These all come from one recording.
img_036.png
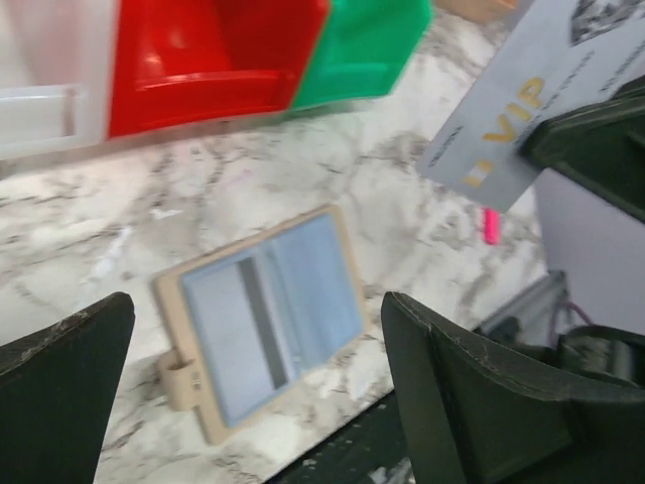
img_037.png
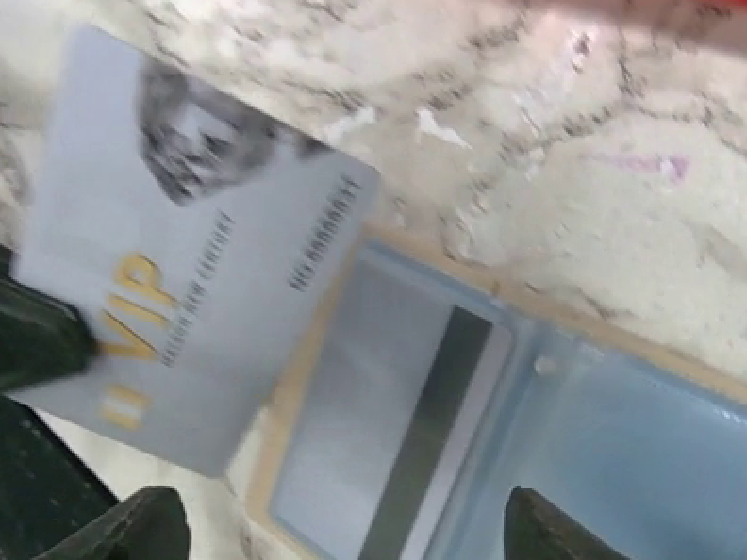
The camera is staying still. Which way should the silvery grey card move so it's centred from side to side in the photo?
right
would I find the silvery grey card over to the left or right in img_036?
right
